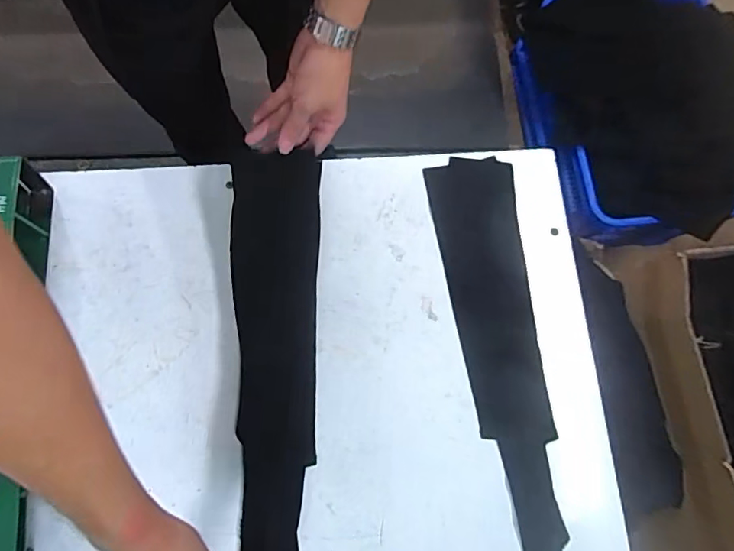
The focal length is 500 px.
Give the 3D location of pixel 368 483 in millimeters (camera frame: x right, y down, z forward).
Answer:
(-3, 238, 596)

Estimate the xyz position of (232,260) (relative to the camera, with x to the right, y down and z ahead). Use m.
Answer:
(-0.174, -0.020, 0.617)

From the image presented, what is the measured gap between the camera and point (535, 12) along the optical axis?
163.1 centimetres

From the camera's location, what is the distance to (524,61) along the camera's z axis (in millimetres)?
1447

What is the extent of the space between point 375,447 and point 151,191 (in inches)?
16.78

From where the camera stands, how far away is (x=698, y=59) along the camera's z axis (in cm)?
130.9

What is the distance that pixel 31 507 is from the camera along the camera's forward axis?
1.720 feet

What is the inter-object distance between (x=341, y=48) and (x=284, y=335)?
0.318m

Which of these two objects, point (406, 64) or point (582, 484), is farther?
point (406, 64)

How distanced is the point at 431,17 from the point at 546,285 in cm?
112.5

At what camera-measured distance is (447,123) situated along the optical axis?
4.601 feet

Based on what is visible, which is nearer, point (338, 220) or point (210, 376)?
point (210, 376)

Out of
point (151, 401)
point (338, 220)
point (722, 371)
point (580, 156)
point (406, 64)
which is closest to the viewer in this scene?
point (151, 401)

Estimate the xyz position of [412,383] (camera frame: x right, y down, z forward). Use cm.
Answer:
(4.9, 12.9, 62.7)

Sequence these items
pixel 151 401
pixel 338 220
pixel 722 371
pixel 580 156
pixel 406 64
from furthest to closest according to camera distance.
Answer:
1. pixel 406 64
2. pixel 580 156
3. pixel 722 371
4. pixel 338 220
5. pixel 151 401

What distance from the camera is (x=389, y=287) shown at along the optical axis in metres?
0.646

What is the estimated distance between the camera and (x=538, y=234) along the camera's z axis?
68.8 centimetres

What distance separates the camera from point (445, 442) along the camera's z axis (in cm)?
61.5

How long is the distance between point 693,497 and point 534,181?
2.125 feet

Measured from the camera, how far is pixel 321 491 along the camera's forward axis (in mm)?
581

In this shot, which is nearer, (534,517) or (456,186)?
(534,517)

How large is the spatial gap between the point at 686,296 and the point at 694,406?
0.594ft

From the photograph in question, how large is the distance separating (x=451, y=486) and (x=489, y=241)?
300 mm
